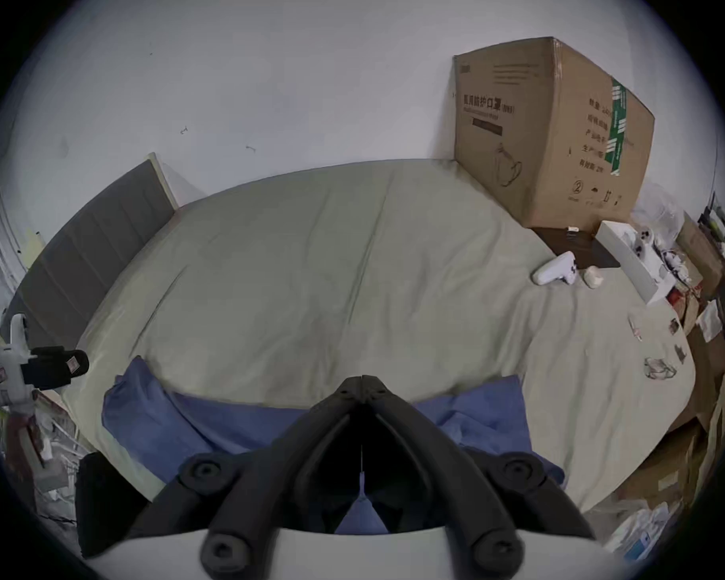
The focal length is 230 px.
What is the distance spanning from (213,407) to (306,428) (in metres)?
0.289

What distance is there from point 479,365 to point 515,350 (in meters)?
0.065

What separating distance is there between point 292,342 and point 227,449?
18.1 cm

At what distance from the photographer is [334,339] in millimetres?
315

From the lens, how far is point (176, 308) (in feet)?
1.282

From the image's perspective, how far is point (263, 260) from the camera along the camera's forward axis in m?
0.462

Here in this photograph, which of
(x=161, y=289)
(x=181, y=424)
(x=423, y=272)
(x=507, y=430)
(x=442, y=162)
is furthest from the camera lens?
(x=442, y=162)

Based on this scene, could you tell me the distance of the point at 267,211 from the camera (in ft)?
2.083

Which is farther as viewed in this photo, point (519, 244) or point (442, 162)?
point (442, 162)

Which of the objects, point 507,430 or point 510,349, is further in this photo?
point 510,349

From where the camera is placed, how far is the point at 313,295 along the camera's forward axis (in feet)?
1.231

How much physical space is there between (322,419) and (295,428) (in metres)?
0.011

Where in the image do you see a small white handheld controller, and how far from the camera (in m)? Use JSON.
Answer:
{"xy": [555, 272], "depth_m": 0.328}

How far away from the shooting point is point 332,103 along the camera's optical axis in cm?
70.8

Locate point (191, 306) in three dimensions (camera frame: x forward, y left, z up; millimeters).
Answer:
(390, 363, -36)

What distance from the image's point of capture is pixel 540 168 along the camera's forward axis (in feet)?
1.180

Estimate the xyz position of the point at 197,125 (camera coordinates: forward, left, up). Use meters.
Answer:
(0.679, 0.781, 0.776)

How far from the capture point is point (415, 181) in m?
0.677
